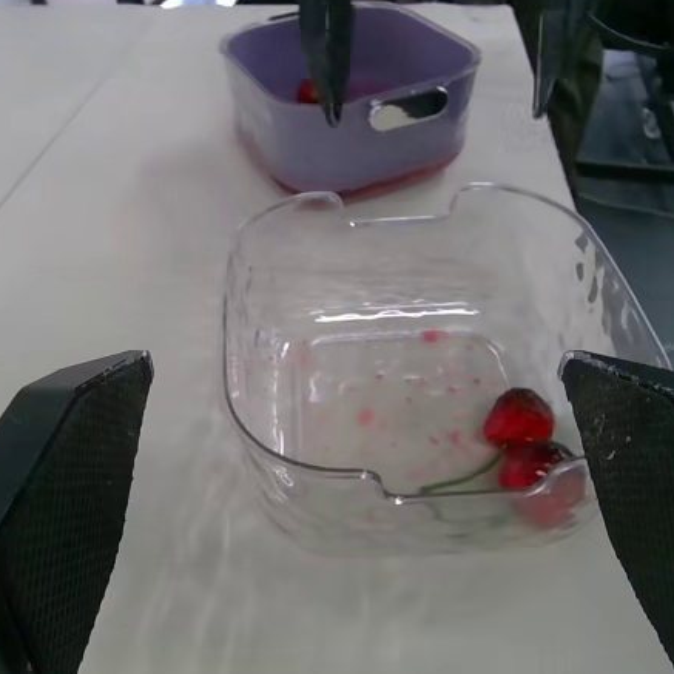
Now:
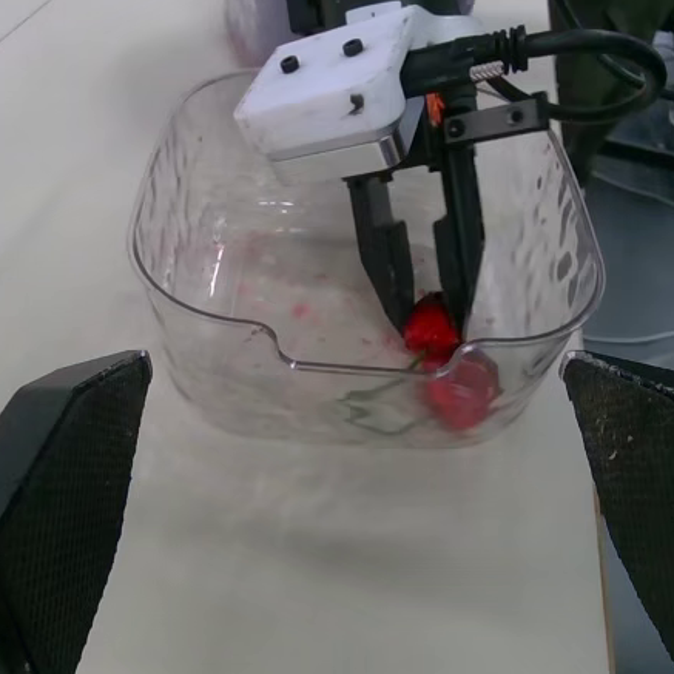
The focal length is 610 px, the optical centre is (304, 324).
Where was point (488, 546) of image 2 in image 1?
[598, 642]
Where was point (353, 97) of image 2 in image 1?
moved
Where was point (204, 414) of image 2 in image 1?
[297, 539]
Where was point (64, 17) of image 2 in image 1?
[80, 143]
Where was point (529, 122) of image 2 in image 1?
moved
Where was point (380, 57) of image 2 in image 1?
moved
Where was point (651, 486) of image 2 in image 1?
on the gripper
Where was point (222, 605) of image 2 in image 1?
out of view
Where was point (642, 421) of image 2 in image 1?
on the gripper
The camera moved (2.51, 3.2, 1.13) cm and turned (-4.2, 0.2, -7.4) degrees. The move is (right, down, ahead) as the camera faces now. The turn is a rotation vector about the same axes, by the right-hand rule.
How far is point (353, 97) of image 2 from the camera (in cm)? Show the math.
In image 1: it moved, so can't triangulate
Depth: about 14.6 cm
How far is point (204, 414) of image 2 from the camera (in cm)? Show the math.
In image 1: (297, 539)
Lens distortion: small
Corrected for the turn = (297, 539) rotated by (4.2, -0.2, 7.4) degrees = (271, 487)
Disparity in y = 487 - 414 = 73 px
Pixels from centre = 487 - 324 = 163 px
Depth = (focal length * move down - pixels from centre * move ahead) / disparity = (610 * 3.2 - 163 * 1.13) / 73 = (1952 - 184.19) / 73 = 1767.81 / 73 = 24.2 cm
